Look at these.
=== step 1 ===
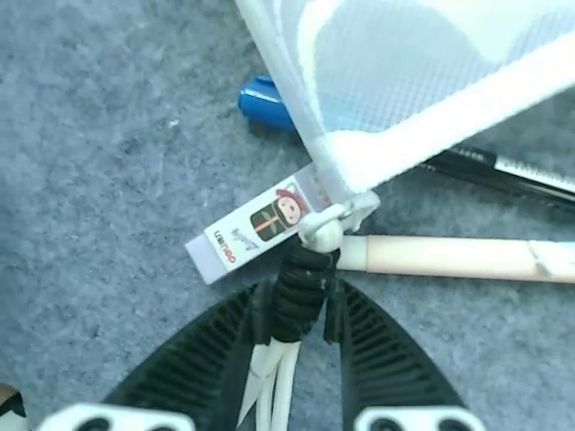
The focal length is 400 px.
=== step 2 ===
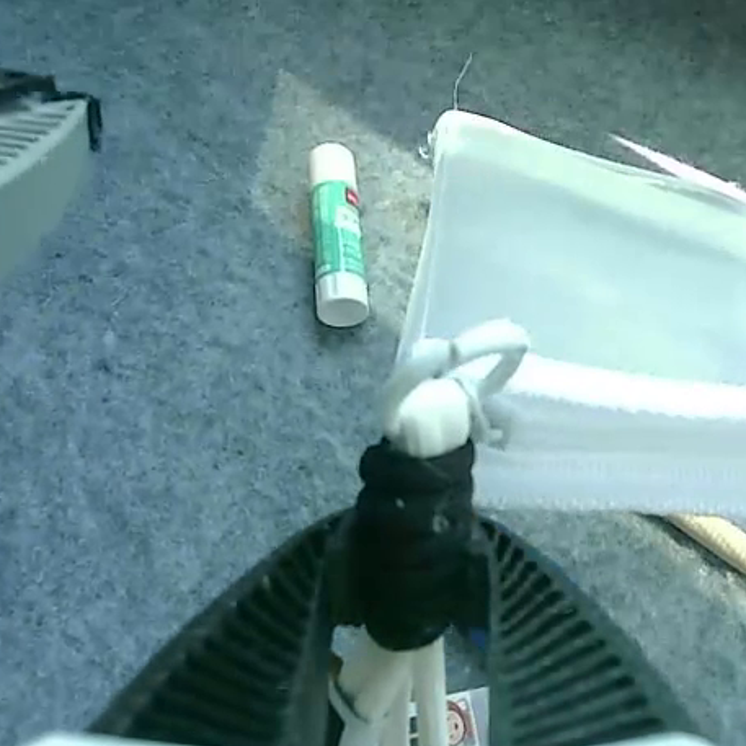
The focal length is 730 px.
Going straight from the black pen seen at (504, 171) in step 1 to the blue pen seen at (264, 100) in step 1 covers 7.5 cm.
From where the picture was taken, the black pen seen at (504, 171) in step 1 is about 11.9 cm away.
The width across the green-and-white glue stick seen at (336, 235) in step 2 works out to 1.9 cm.
